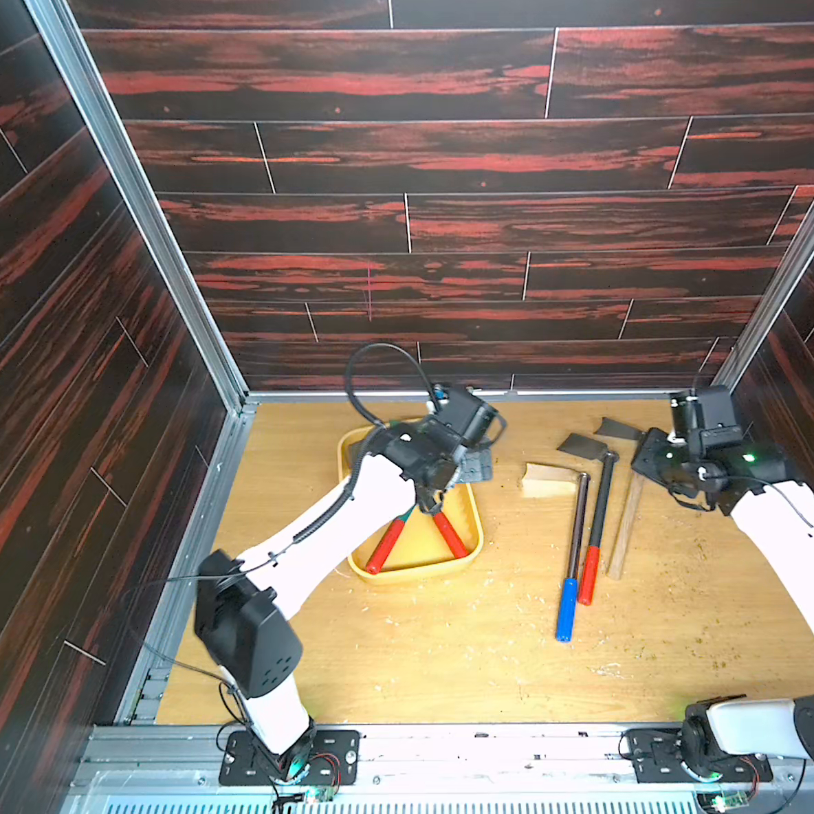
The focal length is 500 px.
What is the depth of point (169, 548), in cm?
99.2
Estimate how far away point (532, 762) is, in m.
0.760
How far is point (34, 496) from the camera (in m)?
0.667
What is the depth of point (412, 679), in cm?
83.2
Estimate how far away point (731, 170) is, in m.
0.861
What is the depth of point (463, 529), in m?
1.001
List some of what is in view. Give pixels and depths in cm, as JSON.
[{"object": "dark hoe red grip", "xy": [571, 443], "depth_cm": 106.9}]
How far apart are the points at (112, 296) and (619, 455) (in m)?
0.996
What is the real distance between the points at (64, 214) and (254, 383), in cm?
56.3
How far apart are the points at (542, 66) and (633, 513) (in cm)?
77.3
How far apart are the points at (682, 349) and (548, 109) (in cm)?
62.0
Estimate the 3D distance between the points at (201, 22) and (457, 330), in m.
0.641
